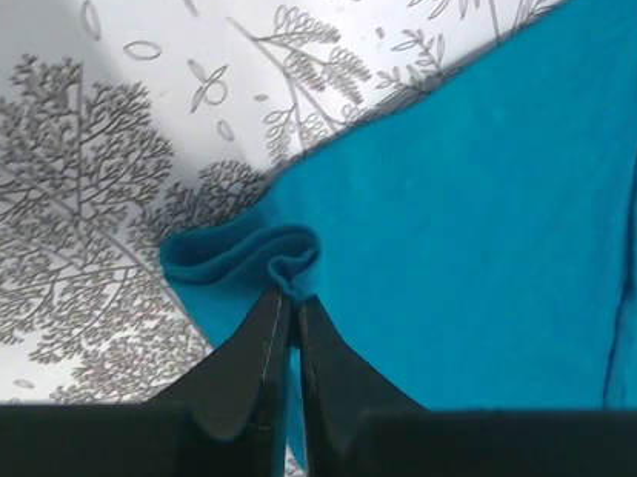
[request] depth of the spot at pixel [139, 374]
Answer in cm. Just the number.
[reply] 18.3
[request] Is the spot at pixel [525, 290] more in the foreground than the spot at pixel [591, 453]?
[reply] Nope
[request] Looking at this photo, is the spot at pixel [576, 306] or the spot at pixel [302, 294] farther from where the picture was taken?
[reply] spot at pixel [576, 306]
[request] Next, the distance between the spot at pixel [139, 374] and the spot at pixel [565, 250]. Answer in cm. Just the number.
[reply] 17.8
